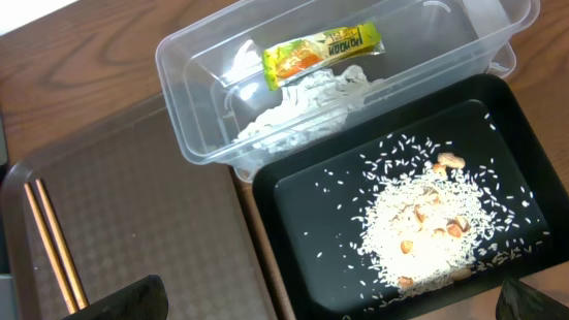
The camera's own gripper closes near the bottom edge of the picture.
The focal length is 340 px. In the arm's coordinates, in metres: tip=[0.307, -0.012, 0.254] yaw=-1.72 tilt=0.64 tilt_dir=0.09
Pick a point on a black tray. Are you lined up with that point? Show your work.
Black tray: at (455, 114)
Spot straight below the gripper: (372, 264)
Error right in the picture ≈ 0.092 m
Error up in the picture ≈ 0.159 m
Picture right, in the arm's axes = (cos(yaw), sin(yaw)) = (cos(-1.72), sin(-1.72)) = (-0.149, -0.989)
Picture up, in the arm's axes = (-sin(yaw), cos(yaw)) = (0.989, -0.149)
Move = error right × picture right + error up × picture up = 0.092 × (-0.149, -0.989) + 0.159 × (0.989, -0.149) = (0.144, -0.115) m
New position = tip + move = (0.307, -0.012) + (0.144, -0.115) = (0.451, -0.127) m
Length of the move = √(0.144² + (-0.115)²) = 0.184 m
Lined up (within 0.02 m)? 0.184 ≥ 0.02, so no
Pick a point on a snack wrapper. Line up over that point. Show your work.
Snack wrapper: at (296, 57)
Spot straight below the gripper: (372, 264)
Error right in the picture ≈ -0.076 m
Error up in the picture ≈ 0.221 m
Picture right, in the arm's axes = (cos(yaw), sin(yaw)) = (cos(-1.72), sin(-1.72)) = (-0.149, -0.989)
Picture up, in the arm's axes = (-sin(yaw), cos(yaw)) = (0.989, -0.149)
Move = error right × picture right + error up × picture up = -0.076 × (-0.149, -0.989) + 0.221 × (0.989, -0.149) = (0.230, 0.042) m
New position = tip + move = (0.307, -0.012) + (0.230, 0.042) = (0.537, 0.030) m
Length of the move = √(0.230² + 0.042²) = 0.234 m
Lined up before moving (within 0.02 m)? 0.234 ≥ 0.02, so no
